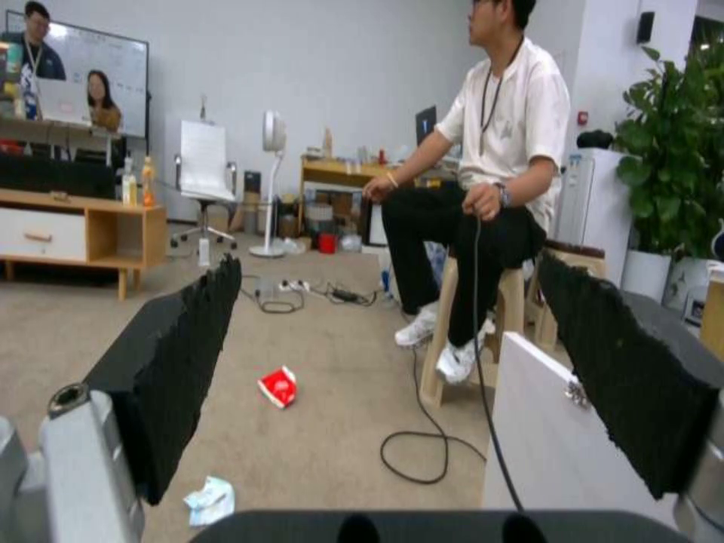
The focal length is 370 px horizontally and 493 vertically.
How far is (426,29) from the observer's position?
5098 mm

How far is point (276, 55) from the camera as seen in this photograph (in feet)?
15.932

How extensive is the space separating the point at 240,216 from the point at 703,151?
4.643m

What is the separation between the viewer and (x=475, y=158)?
1449mm

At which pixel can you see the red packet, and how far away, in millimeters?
[278,385], 1327 millimeters

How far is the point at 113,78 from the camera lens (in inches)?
172.52

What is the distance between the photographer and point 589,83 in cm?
359.4

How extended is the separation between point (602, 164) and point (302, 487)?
129.64 inches

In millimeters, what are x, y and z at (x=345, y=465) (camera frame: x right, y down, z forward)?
(-53, 414, 1052)

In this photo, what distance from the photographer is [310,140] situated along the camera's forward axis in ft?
16.662

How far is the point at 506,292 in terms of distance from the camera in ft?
4.013

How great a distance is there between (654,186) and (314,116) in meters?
3.842

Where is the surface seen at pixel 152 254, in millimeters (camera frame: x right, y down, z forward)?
(-1215, -81, 2109)

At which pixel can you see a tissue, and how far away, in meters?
[209, 498], 0.870 meters

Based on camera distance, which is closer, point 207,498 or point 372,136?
point 207,498

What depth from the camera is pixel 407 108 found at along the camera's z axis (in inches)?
205.05

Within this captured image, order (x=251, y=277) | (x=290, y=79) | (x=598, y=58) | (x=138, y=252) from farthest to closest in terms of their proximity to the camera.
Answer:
1. (x=290, y=79)
2. (x=598, y=58)
3. (x=251, y=277)
4. (x=138, y=252)

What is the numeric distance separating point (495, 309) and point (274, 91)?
14.523 feet

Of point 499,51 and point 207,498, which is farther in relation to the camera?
point 499,51
